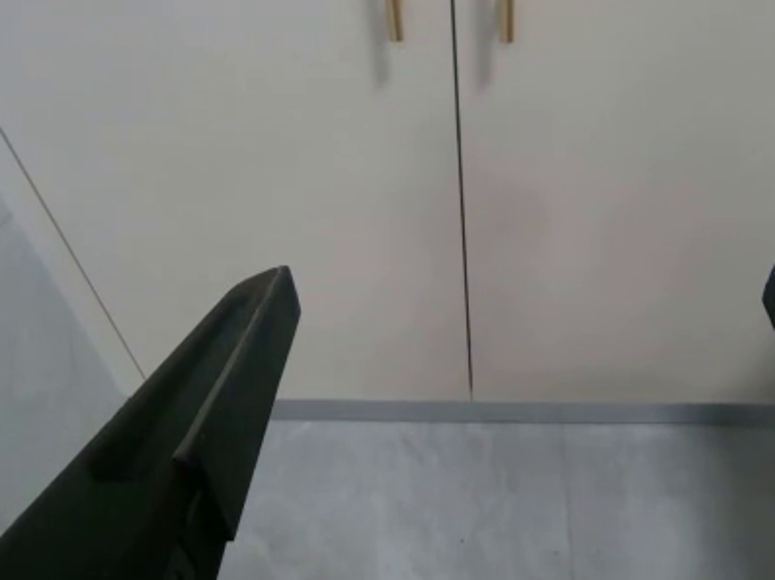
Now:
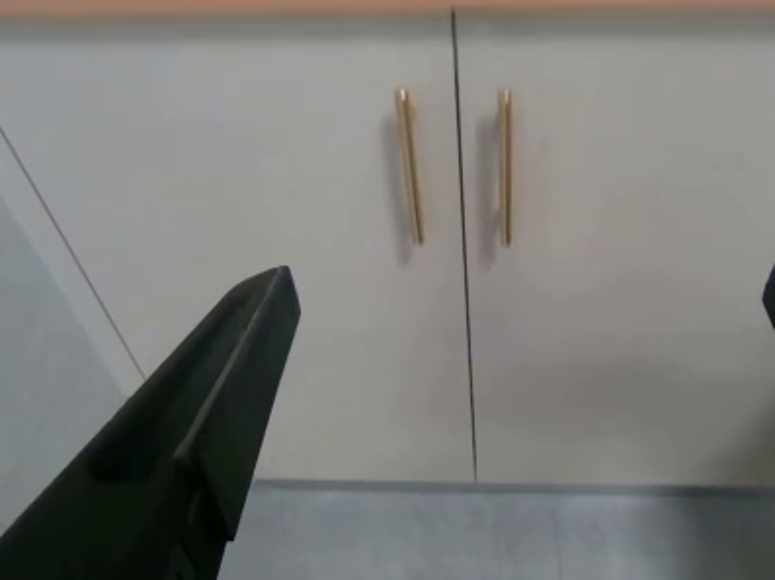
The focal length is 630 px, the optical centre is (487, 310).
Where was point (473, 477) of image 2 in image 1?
[469, 396]
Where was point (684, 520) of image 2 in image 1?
[706, 444]
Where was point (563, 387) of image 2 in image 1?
[573, 267]
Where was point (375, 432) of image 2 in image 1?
[352, 332]
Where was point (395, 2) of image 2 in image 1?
out of view
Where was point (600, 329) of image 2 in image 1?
[619, 181]
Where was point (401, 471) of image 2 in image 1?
[383, 386]
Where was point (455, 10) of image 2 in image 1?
out of view
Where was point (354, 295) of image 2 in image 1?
[320, 134]
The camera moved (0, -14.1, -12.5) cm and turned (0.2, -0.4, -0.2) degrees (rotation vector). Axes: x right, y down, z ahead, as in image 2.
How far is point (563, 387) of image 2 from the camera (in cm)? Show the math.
Same point in image 1: (573, 267)
Lens distortion: small
With the camera's turn undone = (573, 267) rotated by (-0.2, 0.4, 0.2) degrees = (578, 269)
Disparity in y = 269 − 387 = -118 px
Pixels from centre = 269 − 310 = -41 px
Depth = (focal length × move down − pixels from centre × move ahead) / disparity = (630 × (-14.1) − (-41) × (-12.5)) / (-118) = (-8883 − 512.5) / (-118) = -9395.5 / (-118) = 79.6 cm
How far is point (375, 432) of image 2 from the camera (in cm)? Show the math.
Same point in image 1: (352, 332)
Lens distortion: small
With the camera's turn undone = (352, 332) rotated by (-0.2, 0.4, 0.2) degrees = (356, 334)
Disparity in y = 334 − 432 = -98 px
Pixels from centre = 334 − 310 = 24 px
Depth = (focal length × move down − pixels from centre × move ahead) / disparity = (630 × (-14.1) − 24 × (-12.5)) / (-98) = (-8883 − (-300)) / (-98) = -8583 / (-98) = 87.6 cm
